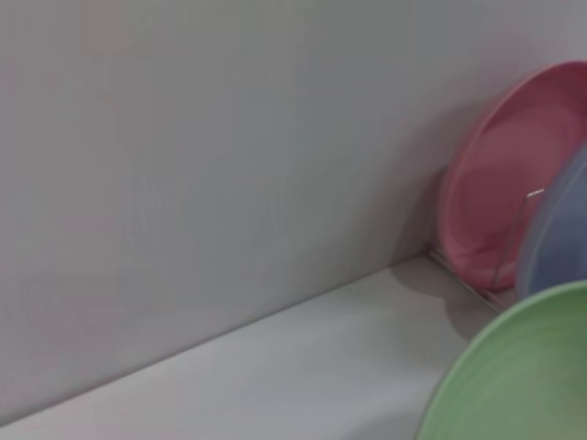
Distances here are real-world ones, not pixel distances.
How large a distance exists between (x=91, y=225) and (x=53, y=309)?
0.213 ft

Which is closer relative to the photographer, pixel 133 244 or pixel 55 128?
pixel 55 128

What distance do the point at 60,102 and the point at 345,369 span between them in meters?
0.28

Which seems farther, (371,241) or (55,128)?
(371,241)

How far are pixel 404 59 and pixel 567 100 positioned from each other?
15.4 centimetres

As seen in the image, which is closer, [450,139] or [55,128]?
[55,128]

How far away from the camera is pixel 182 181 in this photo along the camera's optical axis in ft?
1.17

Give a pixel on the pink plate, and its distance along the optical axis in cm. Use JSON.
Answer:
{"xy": [514, 183], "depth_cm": 48.2}

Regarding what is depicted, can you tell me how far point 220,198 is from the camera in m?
0.38

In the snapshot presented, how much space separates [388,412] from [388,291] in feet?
0.43

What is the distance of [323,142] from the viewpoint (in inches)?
15.82

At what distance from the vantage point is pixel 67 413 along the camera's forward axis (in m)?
0.40

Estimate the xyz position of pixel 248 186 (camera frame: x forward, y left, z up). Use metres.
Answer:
(0.387, 0.027, 0.025)

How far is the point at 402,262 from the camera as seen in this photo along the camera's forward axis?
547 millimetres

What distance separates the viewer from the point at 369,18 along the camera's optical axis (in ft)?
1.18

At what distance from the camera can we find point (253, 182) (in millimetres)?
388

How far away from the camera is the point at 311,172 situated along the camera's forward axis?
1.354ft

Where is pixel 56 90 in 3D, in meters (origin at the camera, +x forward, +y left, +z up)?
(0.286, 0.117, 0.067)
